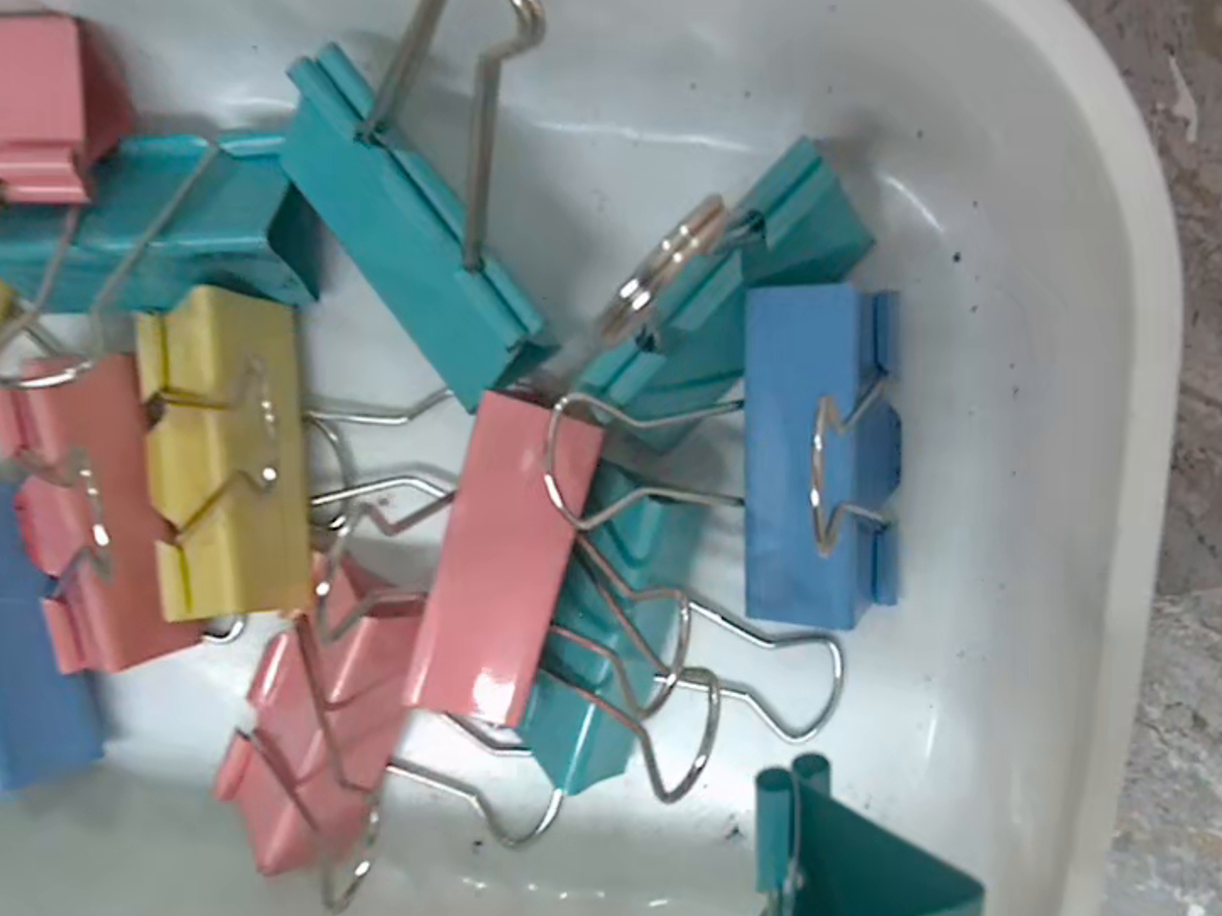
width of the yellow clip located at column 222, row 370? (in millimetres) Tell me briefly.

26 millimetres

